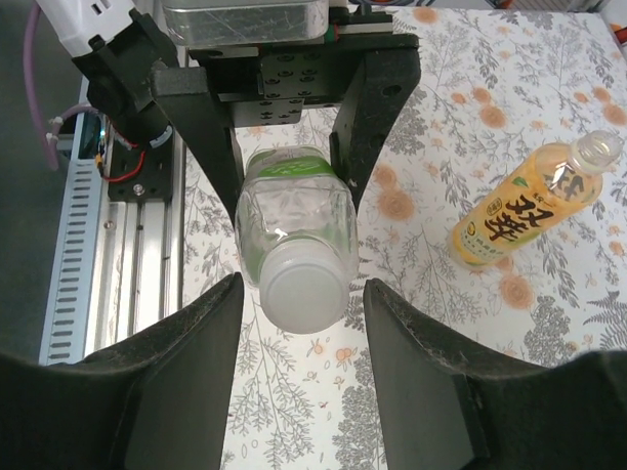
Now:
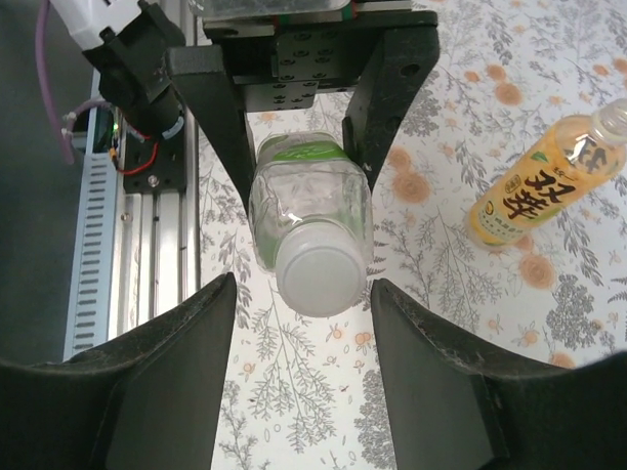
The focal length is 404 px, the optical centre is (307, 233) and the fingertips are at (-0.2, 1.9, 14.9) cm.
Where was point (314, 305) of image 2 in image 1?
[296, 321]
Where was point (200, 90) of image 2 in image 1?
[184, 110]
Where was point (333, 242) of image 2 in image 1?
[317, 259]
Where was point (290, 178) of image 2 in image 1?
[276, 194]
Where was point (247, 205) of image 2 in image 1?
[233, 219]
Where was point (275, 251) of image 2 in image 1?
[259, 265]
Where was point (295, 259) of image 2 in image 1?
[279, 275]
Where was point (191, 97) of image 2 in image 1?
[175, 117]
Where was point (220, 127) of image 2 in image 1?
[205, 145]
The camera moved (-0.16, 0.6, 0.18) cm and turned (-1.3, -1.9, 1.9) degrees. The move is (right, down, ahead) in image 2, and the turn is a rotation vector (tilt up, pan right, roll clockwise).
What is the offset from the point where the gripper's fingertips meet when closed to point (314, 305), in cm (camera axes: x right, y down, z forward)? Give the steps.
Match in image 1: (296, 321)
Lens distortion: small
With the camera's turn undone = (296, 321) rotated by (1.3, 1.9, -1.9) degrees = (312, 312)
Disparity in y = 312 - 305 = 7 px, too small to triangulate
Depth: about 14.3 cm
Right of the camera = (x - centre x) * depth / focal length = (314 - 307) * 14.3 / 404 = 0.2 cm
Down from the camera = (y - centre y) * depth / focal length = (305 - 233) * 14.3 / 404 = 2.5 cm
From the fingertips = (right, down, depth) - fingertips = (0.2, 2.5, 14.3) - (-0.2, 1.9, 14.9) = (0.4, 0.6, -0.6) cm
Is that point where the fingertips would close? yes
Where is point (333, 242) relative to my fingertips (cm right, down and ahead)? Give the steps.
Match in image 1: (317, 259)
Lens distortion: too large to triangulate
Depth: about 13.7 cm
Right of the camera = (x - centre x) * depth / focal length = (333 - 307) * 13.7 / 404 = 0.9 cm
Down from the camera = (y - centre y) * depth / focal length = (242 - 233) * 13.7 / 404 = 0.3 cm
From the fingertips = (right, down, depth) - fingertips = (0.9, 0.3, 13.7) - (-0.2, 1.9, 14.9) = (1.1, -1.6, -1.2) cm
Is that point where the fingertips would close? no
